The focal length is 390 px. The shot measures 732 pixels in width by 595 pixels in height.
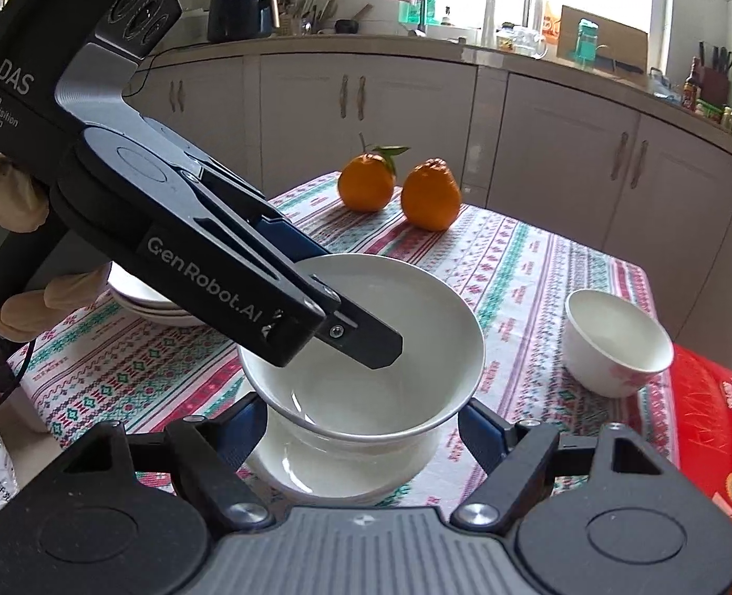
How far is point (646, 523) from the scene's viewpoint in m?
0.043

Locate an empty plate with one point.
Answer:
(314, 470)

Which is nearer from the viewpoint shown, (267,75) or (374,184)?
(374,184)

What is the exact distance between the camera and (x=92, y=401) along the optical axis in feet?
0.795

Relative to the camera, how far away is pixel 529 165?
1007 mm

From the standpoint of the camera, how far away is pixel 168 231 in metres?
0.078

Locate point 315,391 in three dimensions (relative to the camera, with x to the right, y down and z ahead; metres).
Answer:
(-0.024, 0.044, 0.179)

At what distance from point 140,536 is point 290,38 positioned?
137.6cm

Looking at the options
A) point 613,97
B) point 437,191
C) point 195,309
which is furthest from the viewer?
point 613,97

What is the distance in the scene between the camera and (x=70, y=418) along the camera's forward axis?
0.224m

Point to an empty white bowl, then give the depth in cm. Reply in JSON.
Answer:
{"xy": [385, 400], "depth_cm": 18.5}

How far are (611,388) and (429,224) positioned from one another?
0.314 meters

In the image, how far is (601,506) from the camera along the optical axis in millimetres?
50

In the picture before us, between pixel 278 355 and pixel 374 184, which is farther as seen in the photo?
pixel 374 184

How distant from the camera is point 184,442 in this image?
7.9 cm

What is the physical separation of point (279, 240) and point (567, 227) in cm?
107.4

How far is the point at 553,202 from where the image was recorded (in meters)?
1.026

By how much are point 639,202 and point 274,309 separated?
3.815 ft

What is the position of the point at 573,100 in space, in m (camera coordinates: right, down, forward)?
(0.557, -0.533, 0.850)
